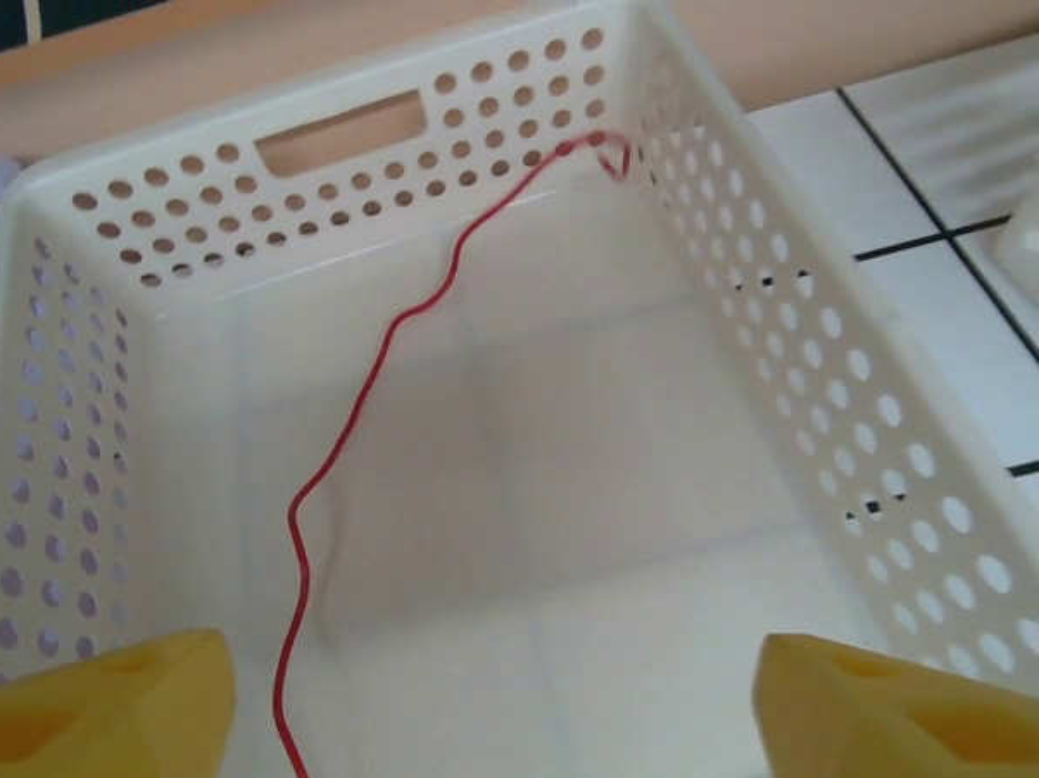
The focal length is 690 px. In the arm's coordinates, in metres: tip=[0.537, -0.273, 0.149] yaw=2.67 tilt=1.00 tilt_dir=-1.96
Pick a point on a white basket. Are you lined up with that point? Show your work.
White basket: at (665, 444)
Where the gripper would land if lowered straight down: (550, 750)
Offset right in the image ≈ 0.047 m
Offset up in the image ≈ 0.099 m
Image right, in the arm's axes = (cos(yaw), sin(yaw)) = (cos(2.67), sin(2.67)) = (-0.891, 0.454)
Image up, in the arm's axes = (-sin(yaw), cos(yaw)) = (-0.454, -0.891)
Move = offset right × image right + offset up × image up = 0.047 × (-0.891, 0.454) + 0.099 × (-0.454, -0.891) = (-0.087, -0.067) m
Goal = tip + move = (0.537, -0.273) + (-0.087, -0.067) = (0.450, -0.340) m
Distance to move = √((-0.087)² + (-0.067)²) = 0.110 m
Lined up (within 0.02 m)? 0.110 ≥ 0.02, so no
